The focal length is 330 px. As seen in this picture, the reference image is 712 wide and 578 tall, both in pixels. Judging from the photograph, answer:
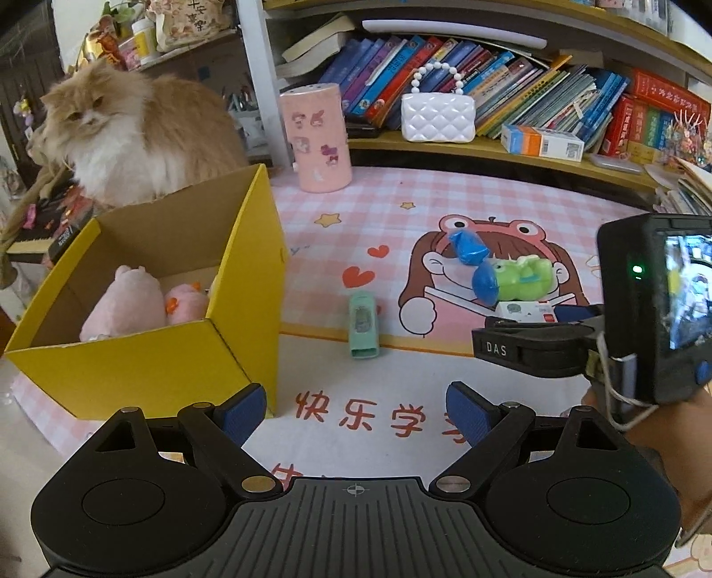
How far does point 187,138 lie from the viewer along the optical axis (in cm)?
41.7

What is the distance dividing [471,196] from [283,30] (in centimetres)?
47.5

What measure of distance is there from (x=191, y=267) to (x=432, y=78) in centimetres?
48.9

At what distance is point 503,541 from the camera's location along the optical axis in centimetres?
4.2

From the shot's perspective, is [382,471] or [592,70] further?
[592,70]

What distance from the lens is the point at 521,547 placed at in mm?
39

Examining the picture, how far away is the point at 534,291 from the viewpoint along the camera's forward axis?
0.901ft

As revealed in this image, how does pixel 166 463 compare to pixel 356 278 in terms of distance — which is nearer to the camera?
pixel 166 463

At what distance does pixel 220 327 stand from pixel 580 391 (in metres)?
0.276

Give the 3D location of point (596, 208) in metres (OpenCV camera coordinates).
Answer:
(0.387, -0.159, 0.421)

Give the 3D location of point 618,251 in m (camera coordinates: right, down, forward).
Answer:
(0.104, -0.022, 0.101)

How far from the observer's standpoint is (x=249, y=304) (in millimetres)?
227

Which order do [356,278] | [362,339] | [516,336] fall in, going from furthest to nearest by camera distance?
[356,278] > [362,339] > [516,336]

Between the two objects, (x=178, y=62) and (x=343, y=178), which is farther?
(x=178, y=62)

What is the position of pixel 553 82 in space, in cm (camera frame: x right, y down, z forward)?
(34.3, -39.3, 40.6)

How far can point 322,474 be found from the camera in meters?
0.213

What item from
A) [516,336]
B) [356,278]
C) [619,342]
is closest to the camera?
[619,342]

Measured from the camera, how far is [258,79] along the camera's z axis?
0.470 meters

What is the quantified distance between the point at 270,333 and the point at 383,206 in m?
0.263

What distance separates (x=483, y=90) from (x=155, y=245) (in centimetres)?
57.1

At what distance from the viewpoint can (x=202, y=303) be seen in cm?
27.7

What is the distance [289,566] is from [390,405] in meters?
0.214

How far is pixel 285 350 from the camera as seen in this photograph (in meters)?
0.293
